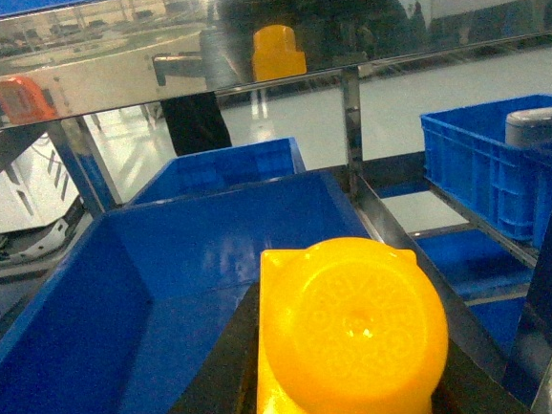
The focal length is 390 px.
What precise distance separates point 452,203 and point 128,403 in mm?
750

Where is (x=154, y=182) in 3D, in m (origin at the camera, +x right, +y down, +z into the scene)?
(-0.256, -0.052, 0.818)

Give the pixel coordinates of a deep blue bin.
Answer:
[165,279]

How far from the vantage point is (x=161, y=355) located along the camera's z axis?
0.533 m

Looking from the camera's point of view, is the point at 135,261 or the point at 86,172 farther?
the point at 86,172

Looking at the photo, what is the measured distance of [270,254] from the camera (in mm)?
90

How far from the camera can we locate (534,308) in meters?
0.267

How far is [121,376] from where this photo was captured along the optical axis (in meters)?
0.494

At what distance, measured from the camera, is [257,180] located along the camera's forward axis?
3.239ft

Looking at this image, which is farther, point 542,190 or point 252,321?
point 542,190

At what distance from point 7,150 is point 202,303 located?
20.16 inches

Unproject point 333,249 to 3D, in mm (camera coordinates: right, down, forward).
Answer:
(11, 8, 71)

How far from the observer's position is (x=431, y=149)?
3.003ft

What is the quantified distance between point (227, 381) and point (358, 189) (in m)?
0.937

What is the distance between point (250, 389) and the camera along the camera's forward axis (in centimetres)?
7.2

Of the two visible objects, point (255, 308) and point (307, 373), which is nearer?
point (307, 373)

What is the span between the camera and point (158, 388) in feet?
1.588

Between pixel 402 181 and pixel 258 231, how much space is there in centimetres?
53.9
